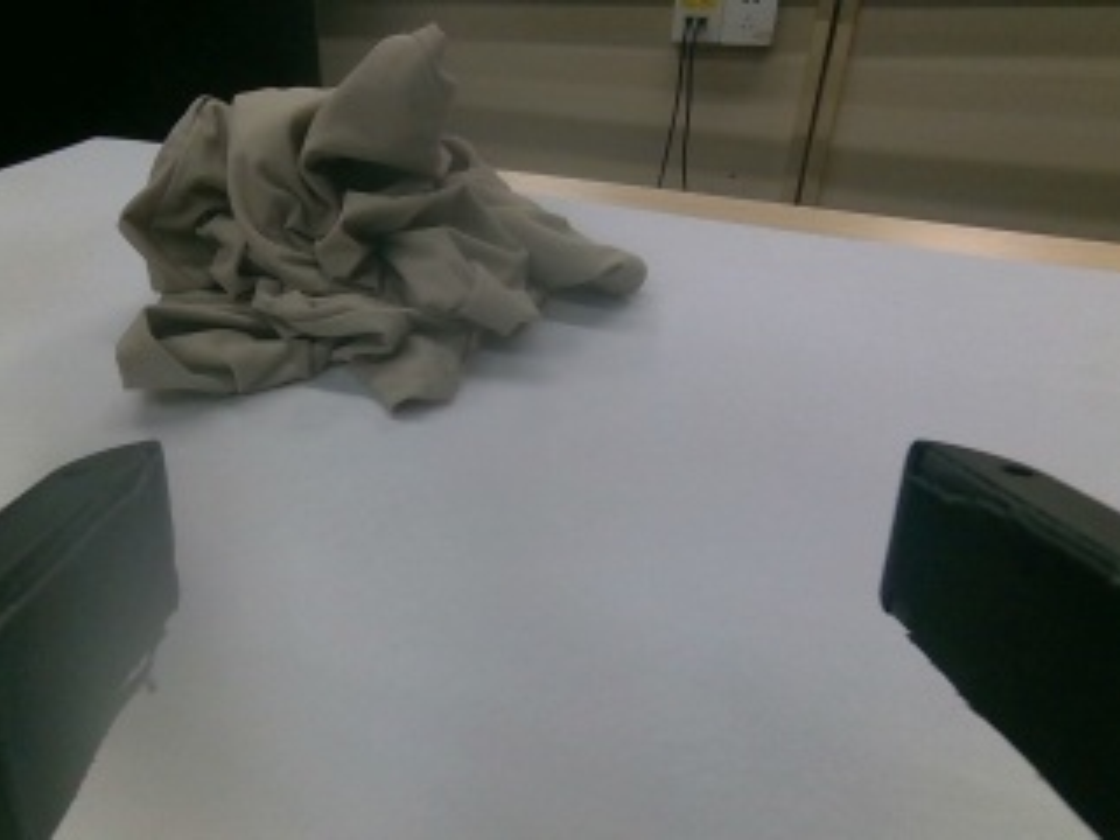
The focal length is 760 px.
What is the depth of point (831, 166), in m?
1.393
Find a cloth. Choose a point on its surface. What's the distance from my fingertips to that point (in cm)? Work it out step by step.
Where the fingertips would meet: at (517, 463), depth ≈ 11.2 cm
Cloth: at (348, 246), depth ≈ 29.5 cm
Ahead = object depth − fingertip depth = 29.5 − 11.2 = 18.3 cm
Right of the fingertips ≈ -5.1 cm
Down from the fingertips ≈ -7.3 cm
Total distance = √(ahead² + right² + down²) = √(18.3² + (-5.1)² + (-7.3)²) = 20.4 cm
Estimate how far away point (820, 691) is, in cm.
17.5
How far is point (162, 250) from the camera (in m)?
0.319
